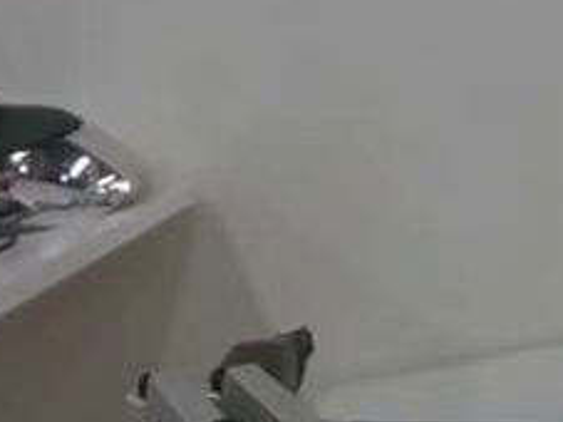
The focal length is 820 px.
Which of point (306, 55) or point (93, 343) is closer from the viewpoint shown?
point (306, 55)

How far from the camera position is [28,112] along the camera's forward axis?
71.7 centimetres

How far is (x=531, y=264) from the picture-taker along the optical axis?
68.8 cm

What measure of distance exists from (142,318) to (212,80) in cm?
23.5

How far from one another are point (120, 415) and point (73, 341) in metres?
0.085

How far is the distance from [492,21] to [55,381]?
0.535 metres

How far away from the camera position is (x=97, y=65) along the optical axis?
0.759m

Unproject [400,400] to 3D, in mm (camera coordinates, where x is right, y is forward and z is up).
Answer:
(100, 681, -156)

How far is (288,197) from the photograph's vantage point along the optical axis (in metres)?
0.739

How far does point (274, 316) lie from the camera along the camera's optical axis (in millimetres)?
771

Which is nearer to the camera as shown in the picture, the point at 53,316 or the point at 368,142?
the point at 368,142

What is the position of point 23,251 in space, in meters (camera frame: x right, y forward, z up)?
(-0.166, 0.586, -0.025)

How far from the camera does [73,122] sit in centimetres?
70.9

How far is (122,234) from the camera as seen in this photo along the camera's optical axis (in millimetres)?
629

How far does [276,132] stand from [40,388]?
34.9cm

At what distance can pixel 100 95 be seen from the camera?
76.5 cm

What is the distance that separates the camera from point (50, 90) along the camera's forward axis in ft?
2.548

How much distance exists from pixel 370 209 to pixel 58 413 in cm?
37.3

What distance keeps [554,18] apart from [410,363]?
0.330m

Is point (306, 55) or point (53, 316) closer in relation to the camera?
point (306, 55)

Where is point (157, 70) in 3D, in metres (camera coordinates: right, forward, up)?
(-0.105, 0.745, 0.124)
